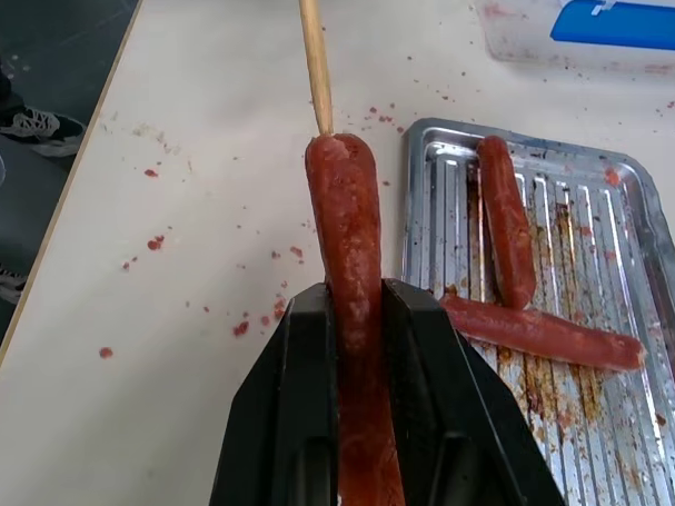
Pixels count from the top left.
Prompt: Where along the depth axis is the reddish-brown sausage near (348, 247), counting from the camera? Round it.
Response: approximately 0.09 m

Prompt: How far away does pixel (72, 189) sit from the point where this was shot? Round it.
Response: approximately 0.20 m

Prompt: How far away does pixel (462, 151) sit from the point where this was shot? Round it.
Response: approximately 0.24 m

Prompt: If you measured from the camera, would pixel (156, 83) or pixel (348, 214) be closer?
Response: pixel (348, 214)

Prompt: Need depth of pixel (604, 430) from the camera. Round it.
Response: approximately 0.18 m

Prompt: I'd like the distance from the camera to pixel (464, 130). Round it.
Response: approximately 0.24 m

